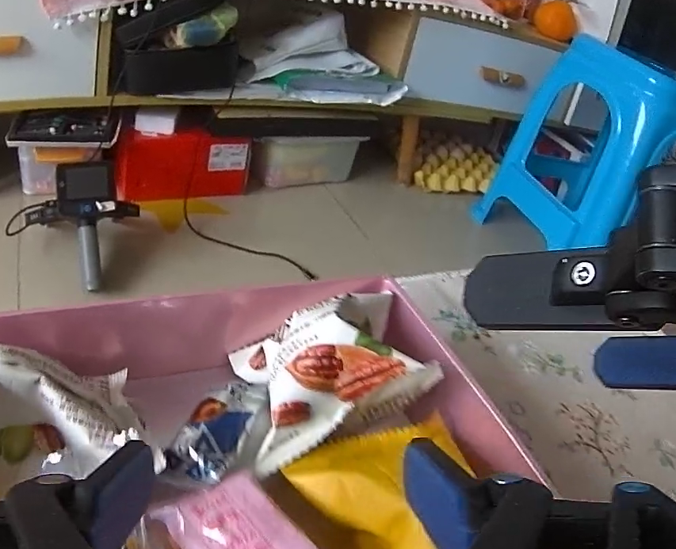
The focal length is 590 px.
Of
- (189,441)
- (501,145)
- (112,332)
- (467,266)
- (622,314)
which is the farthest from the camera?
(501,145)

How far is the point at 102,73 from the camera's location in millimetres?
822

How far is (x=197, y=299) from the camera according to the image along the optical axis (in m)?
0.243

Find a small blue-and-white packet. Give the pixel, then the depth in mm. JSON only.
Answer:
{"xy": [221, 436], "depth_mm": 208}

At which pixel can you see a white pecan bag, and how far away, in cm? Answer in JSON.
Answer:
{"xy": [336, 375], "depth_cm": 22.0}

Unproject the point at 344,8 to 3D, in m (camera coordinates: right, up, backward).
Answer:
(0.022, 0.535, -1.109)

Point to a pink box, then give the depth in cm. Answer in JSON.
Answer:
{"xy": [121, 322], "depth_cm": 23.1}

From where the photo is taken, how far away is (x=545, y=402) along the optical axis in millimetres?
311

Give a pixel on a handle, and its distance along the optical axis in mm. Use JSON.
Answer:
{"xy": [83, 207], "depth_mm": 741}

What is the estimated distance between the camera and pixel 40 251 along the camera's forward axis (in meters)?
0.809

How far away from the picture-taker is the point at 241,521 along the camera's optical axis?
173mm

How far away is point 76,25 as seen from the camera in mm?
755

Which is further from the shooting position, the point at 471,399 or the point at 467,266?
the point at 467,266

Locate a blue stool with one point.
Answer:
[604,142]

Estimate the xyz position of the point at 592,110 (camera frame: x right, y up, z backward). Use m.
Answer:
(0.621, 0.400, -1.307)

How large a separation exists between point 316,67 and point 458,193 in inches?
18.76

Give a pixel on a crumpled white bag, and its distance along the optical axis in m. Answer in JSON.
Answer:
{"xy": [25, 402], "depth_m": 0.171}

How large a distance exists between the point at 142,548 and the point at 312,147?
1000 millimetres

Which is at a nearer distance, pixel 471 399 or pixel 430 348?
pixel 471 399

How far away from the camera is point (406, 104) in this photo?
1096 mm

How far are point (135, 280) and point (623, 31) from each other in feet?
3.748

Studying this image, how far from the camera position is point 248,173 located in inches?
41.36

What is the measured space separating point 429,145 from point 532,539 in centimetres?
133.2
